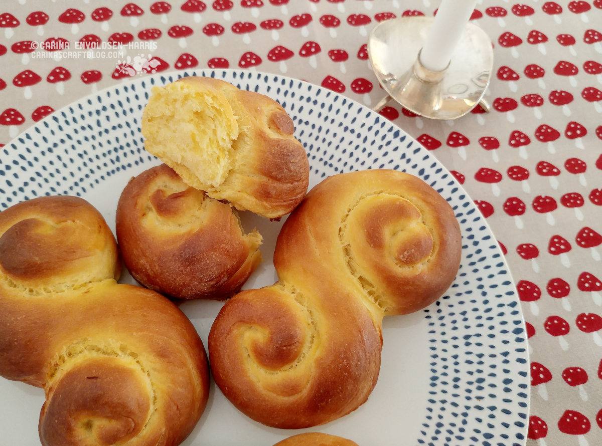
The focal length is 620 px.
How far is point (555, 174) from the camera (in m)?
0.376
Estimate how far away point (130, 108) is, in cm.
33.7
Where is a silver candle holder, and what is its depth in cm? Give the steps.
Location: (424, 81)
Edge pixels: (367, 48), (485, 87)
Apparent span = sqrt((485 - 367)**2 + (87 - 48)**2) = 124 px
Actual span ~ 7.7 cm
Depth = focal length * actual span / apparent span = 620 * 7.7 / 124 = 38.5 cm
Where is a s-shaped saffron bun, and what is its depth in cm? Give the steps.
Location: (334, 297)
Edge pixels: (243, 411), (425, 184)
Apparent span = sqrt((425 - 243)**2 + (411 - 184)**2) = 291 px
Actual span ~ 13.5 cm
Depth = focal length * actual span / apparent span = 620 * 13.5 / 291 = 28.8 cm
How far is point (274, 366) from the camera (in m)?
0.276
